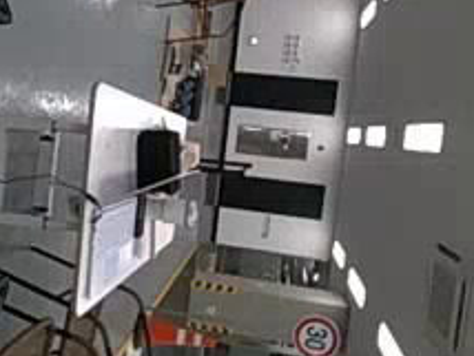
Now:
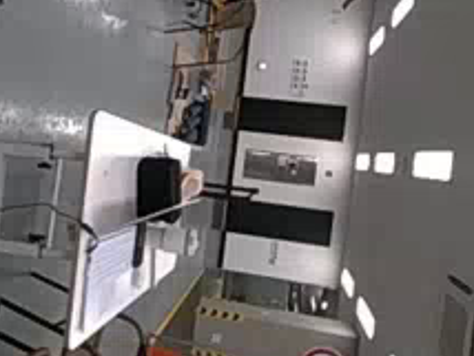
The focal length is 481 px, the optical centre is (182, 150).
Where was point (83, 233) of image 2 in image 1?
[87, 203]
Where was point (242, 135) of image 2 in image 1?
[234, 111]
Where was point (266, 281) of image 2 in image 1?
[259, 255]
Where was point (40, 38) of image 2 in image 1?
[34, 13]
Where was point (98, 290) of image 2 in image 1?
[102, 259]
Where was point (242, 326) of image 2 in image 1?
[236, 298]
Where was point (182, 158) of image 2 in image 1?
[181, 130]
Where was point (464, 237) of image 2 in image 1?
[453, 207]
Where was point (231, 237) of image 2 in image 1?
[224, 212]
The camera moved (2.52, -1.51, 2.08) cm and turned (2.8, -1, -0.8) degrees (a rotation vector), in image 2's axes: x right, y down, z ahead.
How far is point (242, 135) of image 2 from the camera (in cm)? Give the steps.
Match in image 1: (234, 111)
Lens distortion: small
Corrected for the turn = (234, 111) rotated by (-2.8, 1, 0.8) degrees = (243, 135)
Parallax in x = 243 - 242 = 1 px, too small to triangulate
Depth ≈ 967.2 cm
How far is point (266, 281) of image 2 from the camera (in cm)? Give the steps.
Match in image 1: (259, 255)
Lens distortion: small
Corrected for the turn = (259, 255) rotated by (-2.8, 1, 0.8) degrees = (267, 281)
Parallax in x = 267 - 266 = 1 px, too small to triangulate
Depth ≈ 914.2 cm
